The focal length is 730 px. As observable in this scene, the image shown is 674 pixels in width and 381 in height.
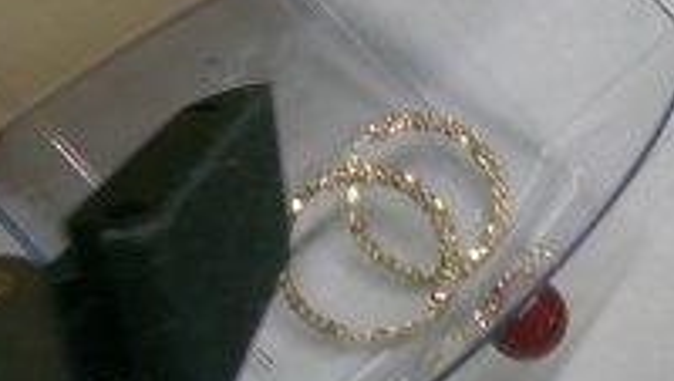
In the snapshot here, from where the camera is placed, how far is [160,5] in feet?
0.660

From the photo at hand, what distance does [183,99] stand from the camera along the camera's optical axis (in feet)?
0.669

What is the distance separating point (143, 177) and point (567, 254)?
121mm

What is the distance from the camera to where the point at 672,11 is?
234mm

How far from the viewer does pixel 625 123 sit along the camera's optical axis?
0.209 meters

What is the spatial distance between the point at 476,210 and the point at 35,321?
135 mm

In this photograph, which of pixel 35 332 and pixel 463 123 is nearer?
pixel 35 332

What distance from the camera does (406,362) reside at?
0.171 meters

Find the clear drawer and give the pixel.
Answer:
(604, 5)

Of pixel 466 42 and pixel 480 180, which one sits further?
pixel 466 42

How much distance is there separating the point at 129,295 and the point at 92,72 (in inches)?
5.52

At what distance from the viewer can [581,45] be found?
0.733 ft

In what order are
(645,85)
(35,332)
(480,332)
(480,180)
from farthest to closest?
(645,85) → (480,180) → (480,332) → (35,332)

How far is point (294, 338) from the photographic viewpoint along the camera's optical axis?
0.566 ft

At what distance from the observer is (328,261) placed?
18.2 centimetres

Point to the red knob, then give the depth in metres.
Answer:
(534, 321), 0.141 metres

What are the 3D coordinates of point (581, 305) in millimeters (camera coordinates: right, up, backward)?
(62, -29, -179)

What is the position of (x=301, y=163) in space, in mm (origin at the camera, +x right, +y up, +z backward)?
(-8, 7, -197)

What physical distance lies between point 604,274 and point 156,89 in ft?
0.419
